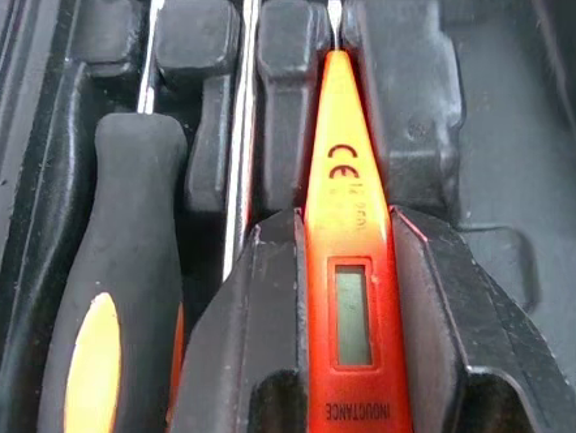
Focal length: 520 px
I want to know how far the slim all-orange screwdriver at (343,211) is from the camera. [cm] Tell me briefly. The depth of the slim all-orange screwdriver at (343,211) is 9.2 centimeters.
The slim all-orange screwdriver at (343,211) to pixel (415,120), how far in cm? Tell me briefly. A string stretched from the slim all-orange screwdriver at (343,211) to pixel (415,120) would measure 2.5 centimeters.
Compute the norm of the vector from pixel (394,356) to pixel (571,274). [cm] Tell me briefly. Pixel (571,274) lies at a distance from pixel (394,356) of about 5.2 centimeters.
Find the distance between pixel (282,174) and the camera. [cm] Tell me briefly. From the lens, pixel (282,174) is about 10.3 centimeters away.
